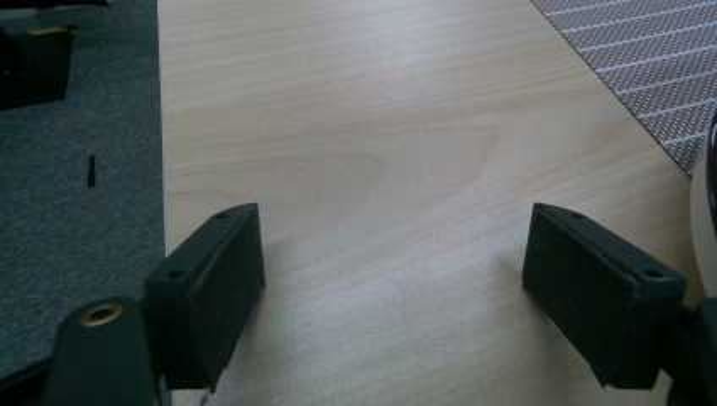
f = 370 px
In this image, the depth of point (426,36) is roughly 157 mm.
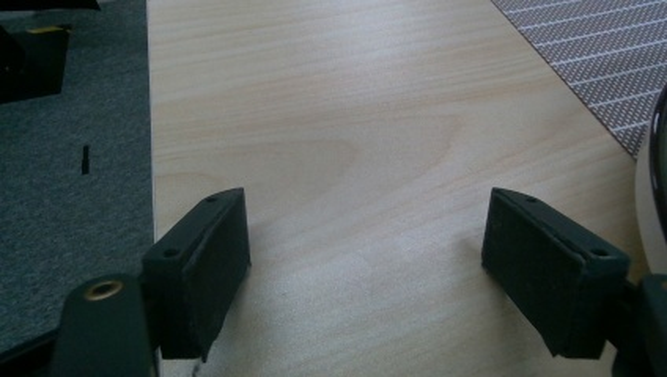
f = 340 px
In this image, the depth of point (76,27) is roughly 1248 mm.
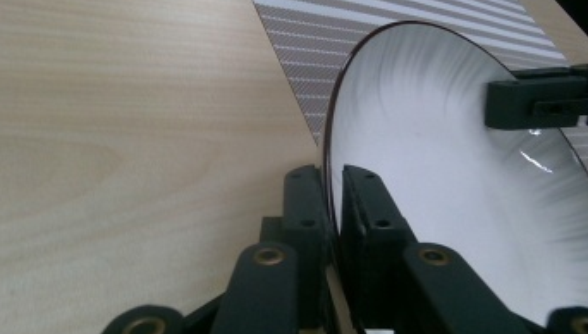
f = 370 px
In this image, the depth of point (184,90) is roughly 178 mm.
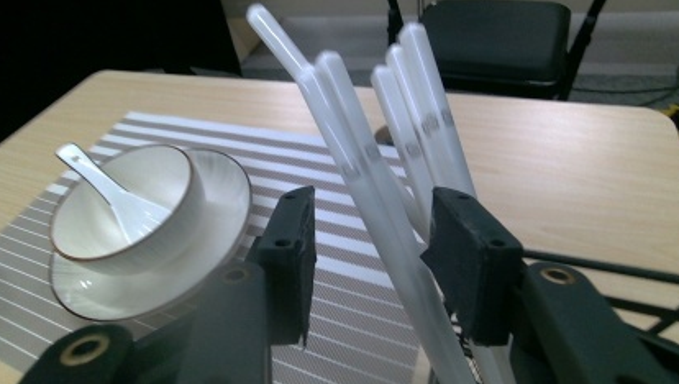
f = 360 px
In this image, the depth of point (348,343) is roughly 252 mm.
